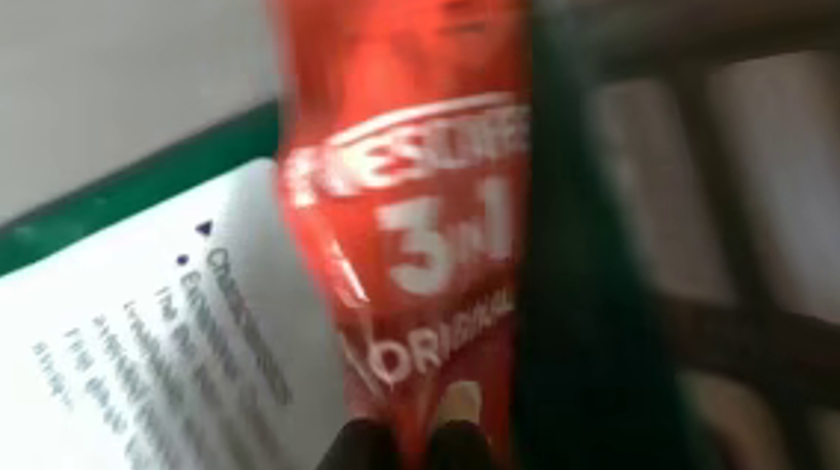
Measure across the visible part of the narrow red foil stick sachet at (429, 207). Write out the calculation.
Actual size: about 2.4 cm
Edges: (284, 215), (523, 203)
Size in pixels = sqrt((523 - 284)^2 + (215 - 203)^2) = 239 px
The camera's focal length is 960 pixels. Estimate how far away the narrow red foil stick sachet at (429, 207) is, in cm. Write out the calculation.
Depth = focal length * actual size / size in pixels = 960 * 2.4 / 239 = 9.6 cm
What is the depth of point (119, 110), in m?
0.115
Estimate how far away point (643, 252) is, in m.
0.117
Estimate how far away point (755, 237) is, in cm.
9.9
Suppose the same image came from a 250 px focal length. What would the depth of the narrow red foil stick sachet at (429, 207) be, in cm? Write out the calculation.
Depth = focal length * actual size / size in pixels = 250 * 2.4 / 239 = 2.5 cm
